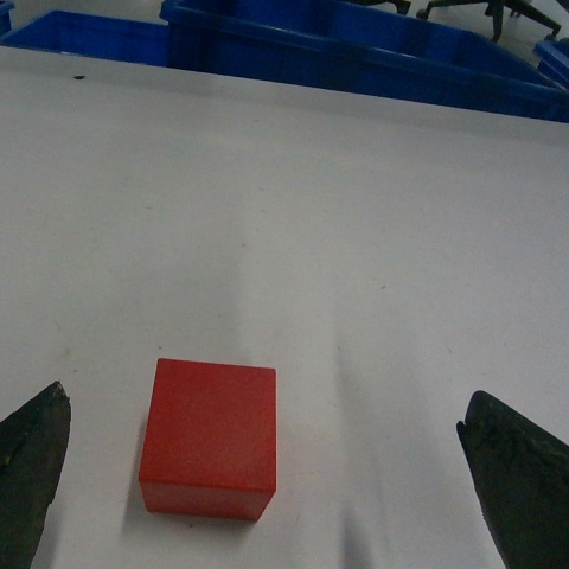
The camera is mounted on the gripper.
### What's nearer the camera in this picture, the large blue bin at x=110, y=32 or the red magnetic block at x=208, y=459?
Comparing the large blue bin at x=110, y=32 with the red magnetic block at x=208, y=459, the nearer to the camera is the red magnetic block.

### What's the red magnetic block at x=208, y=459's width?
The physical width of the red magnetic block at x=208, y=459 comes out to 0.033 meters.

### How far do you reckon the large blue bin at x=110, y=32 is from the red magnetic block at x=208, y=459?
Going straight from the large blue bin at x=110, y=32 to the red magnetic block at x=208, y=459 covers 1.222 meters.

